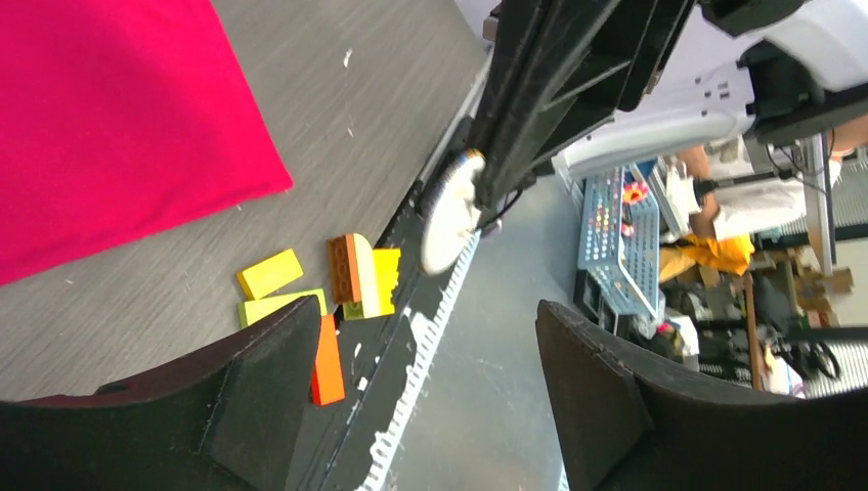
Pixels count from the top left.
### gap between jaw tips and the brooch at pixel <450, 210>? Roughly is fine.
3 centimeters

